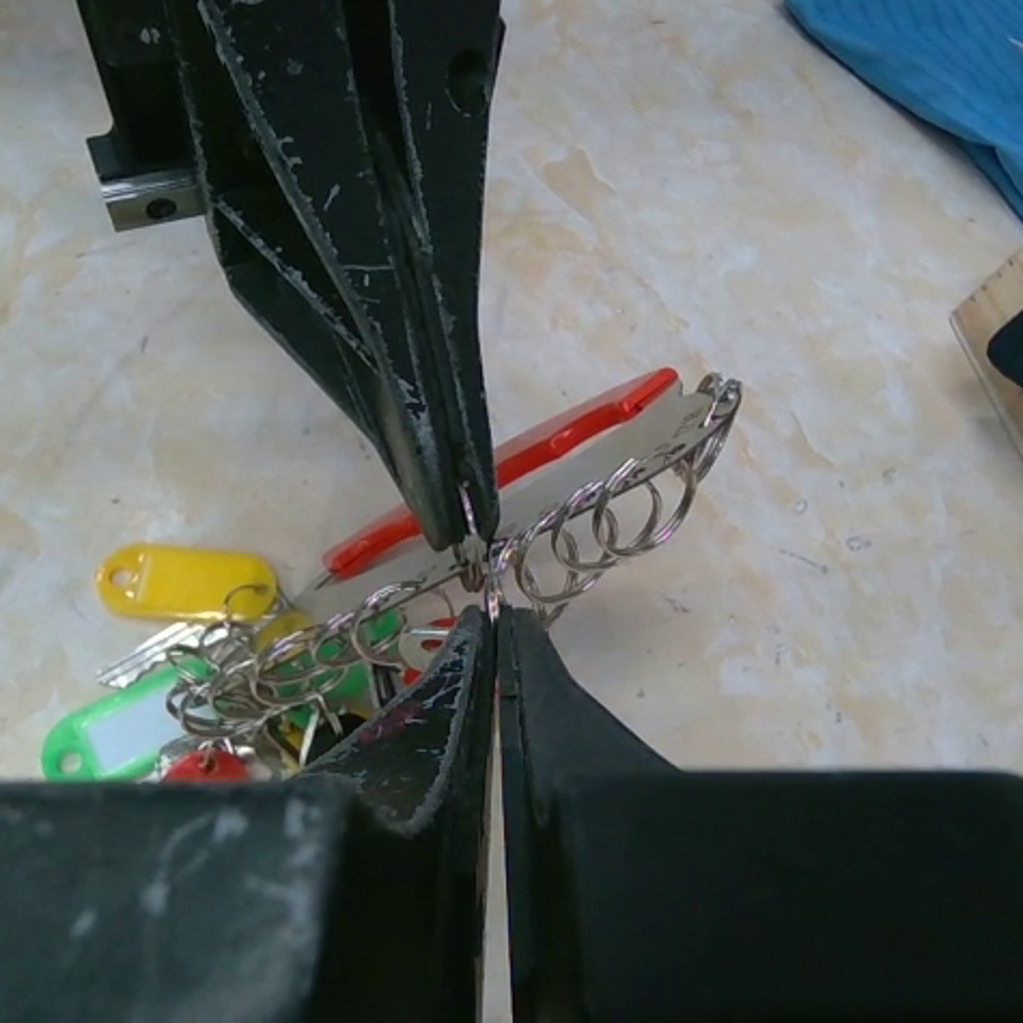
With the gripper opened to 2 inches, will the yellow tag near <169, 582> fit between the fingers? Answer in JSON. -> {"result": true}
